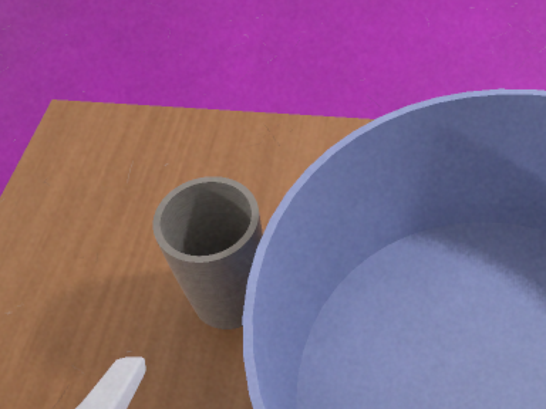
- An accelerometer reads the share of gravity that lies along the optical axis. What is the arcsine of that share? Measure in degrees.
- 53 deg
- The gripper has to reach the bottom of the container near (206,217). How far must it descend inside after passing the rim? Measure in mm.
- 57 mm
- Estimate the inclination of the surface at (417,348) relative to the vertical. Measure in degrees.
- 90 deg
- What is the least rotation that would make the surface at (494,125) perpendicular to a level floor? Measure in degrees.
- 2 deg
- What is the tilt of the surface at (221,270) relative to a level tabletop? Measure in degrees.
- 89 deg
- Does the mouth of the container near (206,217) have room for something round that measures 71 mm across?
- no
